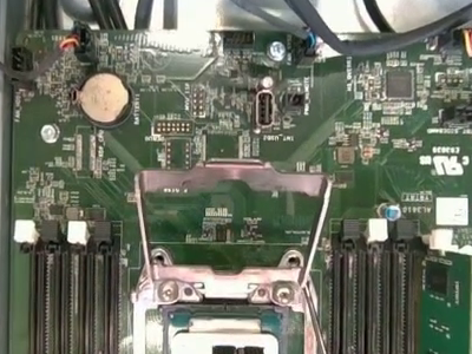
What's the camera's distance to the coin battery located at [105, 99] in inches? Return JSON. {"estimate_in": 7.5}
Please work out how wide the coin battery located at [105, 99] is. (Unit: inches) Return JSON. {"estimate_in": 0.9}
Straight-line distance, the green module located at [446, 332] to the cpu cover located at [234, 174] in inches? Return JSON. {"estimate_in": 3.9}
